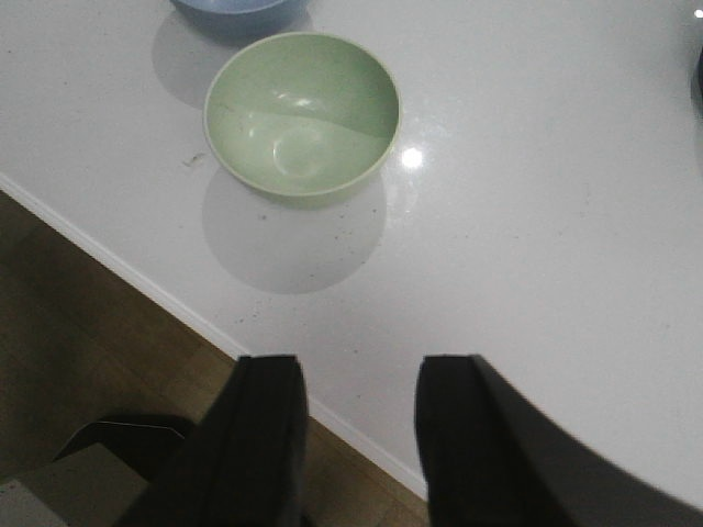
1. Please tell me the depth of the spot at pixel (290, 343) as seen from the camera. [centimetres] Answer in JSON.
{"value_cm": 36.3}
2. Please tell me the depth of the spot at pixel (300, 394) as seen from the camera. [centimetres] Answer in JSON.
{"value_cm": 10.6}
3. Please tell me the depth of the spot at pixel (588, 471) as seen from the camera. [centimetres] Answer in JSON.
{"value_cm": 7.3}
4. Please tell me the depth of the spot at pixel (401, 406) as seen from the camera. [centimetres] Answer in JSON.
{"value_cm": 34.8}
